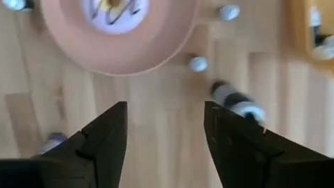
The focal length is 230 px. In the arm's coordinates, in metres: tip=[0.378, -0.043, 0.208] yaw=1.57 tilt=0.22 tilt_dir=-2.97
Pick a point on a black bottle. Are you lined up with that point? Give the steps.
Black bottle: pixel (234, 100)
Where the gripper would land: (160, 65)
Gap right in the picture: about 0.083 m
Gap up in the picture: about -0.035 m
Picture right, in the arm's axes = (cos(yaw), sin(yaw)) = (cos(1.57), sin(1.57)) = (0.001, 1.000)
Picture up, in the arm's axes = (-sin(yaw), cos(yaw)) = (-1.000, 0.001)
Move = gap right * picture right + gap up * picture up = 0.083 * (0.001, 1.000) + (-0.035) * (-1.000, 0.001) = (0.035, 0.083) m
Target = tip + move = (0.378, -0.043) + (0.035, 0.083) = (0.413, 0.040) m
Distance to move = sqrt(0.035^2 + 0.083^2) = 0.090 m
Lined up (within 0.02 m)? 0.090 >= 0.02, so no
